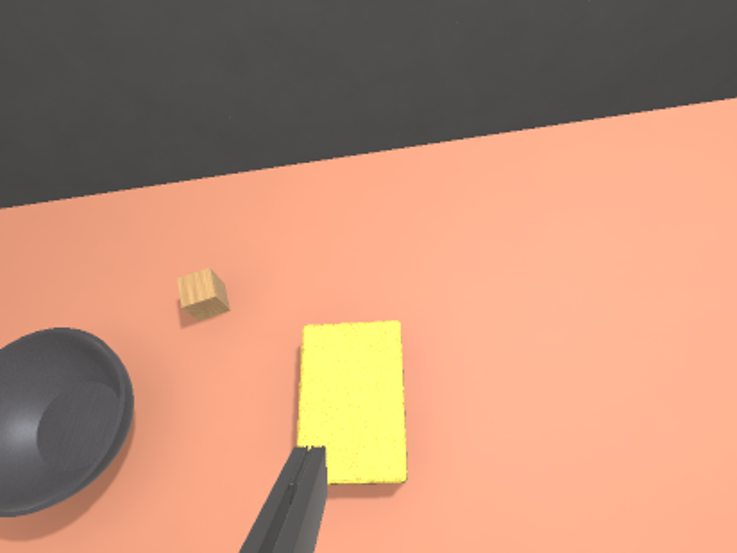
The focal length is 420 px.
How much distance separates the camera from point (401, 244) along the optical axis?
32.4 cm

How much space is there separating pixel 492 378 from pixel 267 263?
187 mm

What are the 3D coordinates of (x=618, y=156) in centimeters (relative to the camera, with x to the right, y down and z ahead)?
(19.7, -8.9, 34.2)

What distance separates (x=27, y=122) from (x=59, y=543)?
0.652 metres

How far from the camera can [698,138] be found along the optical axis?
0.342 metres

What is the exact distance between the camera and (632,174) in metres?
0.332

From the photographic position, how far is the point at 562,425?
0.246 m

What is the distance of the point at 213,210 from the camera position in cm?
36.0

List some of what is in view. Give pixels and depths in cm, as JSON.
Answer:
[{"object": "cube", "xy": [203, 294], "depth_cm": 29.3}, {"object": "bowl", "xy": [36, 423], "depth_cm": 27.9}, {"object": "sponge", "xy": [355, 399], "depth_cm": 24.4}]

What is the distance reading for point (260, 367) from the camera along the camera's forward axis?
28.7cm

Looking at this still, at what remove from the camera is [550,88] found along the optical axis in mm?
702

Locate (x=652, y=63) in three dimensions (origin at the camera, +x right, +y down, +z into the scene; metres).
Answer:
(0.432, -0.312, 0.680)

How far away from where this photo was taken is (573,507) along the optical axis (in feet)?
0.731
